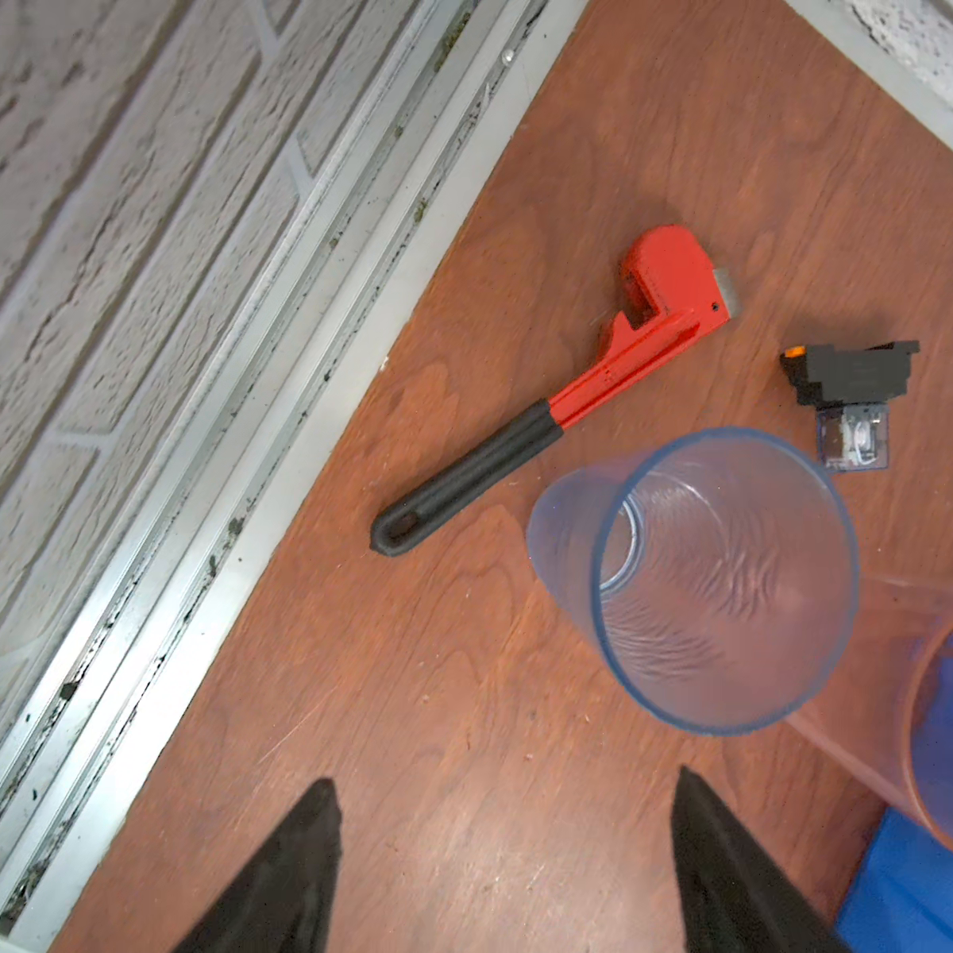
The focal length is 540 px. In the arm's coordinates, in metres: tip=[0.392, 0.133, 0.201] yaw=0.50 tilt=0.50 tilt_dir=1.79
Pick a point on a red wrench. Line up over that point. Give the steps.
Red wrench: at (584, 379)
Going straight down, the gripper lands at: (448, 603)
Offset right in the picture ≈ 0.068 m
Offset up in the picture ≈ 0.109 m
Picture right, in the arm's axes = (cos(yaw), sin(yaw)) = (cos(0.50), sin(0.50)) = (0.878, 0.479)
Picture up, in the arm's axes = (-sin(yaw), cos(yaw)) = (-0.479, 0.878)
Move = offset right · picture right + offset up · picture up = 0.068 · (0.878, 0.479) + 0.109 · (-0.479, 0.878) = (0.007, 0.128) m
New position = tip + move = (0.392, 0.133) + (0.007, 0.128) = (0.399, 0.261) m
Length of the move = √(0.007² + 0.128²) = 0.128 m
Lined up before the move (within 0.02 m)? 0.128 ≥ 0.02, so no
